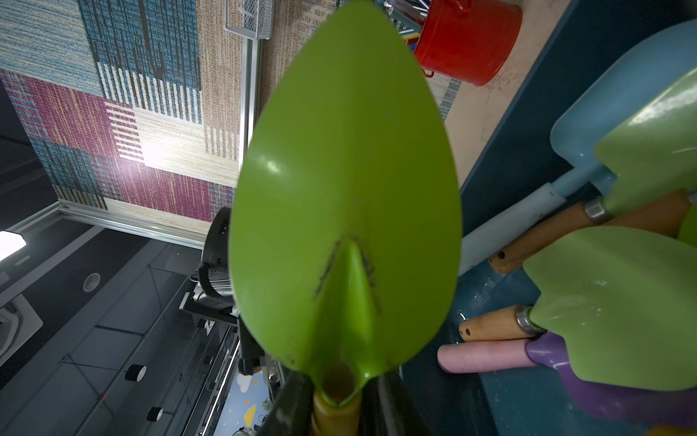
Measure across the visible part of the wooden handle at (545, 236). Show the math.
Actual size ~ 8.1 cm
Edges: (492, 267), (586, 213)
Apparent size = sqrt((586 - 492)**2 + (267 - 213)**2) = 108 px
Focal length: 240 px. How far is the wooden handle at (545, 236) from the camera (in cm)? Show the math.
Distance from the camera = focal length * actual size / apparent size = 240 * 8.1 / 108 = 18.0 cm
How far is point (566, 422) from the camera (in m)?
0.162
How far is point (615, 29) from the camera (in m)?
0.141
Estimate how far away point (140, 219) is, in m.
0.735
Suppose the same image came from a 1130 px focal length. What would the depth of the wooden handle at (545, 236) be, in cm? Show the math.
Distance from the camera = focal length * actual size / apparent size = 1130 * 8.1 / 108 = 84.8 cm
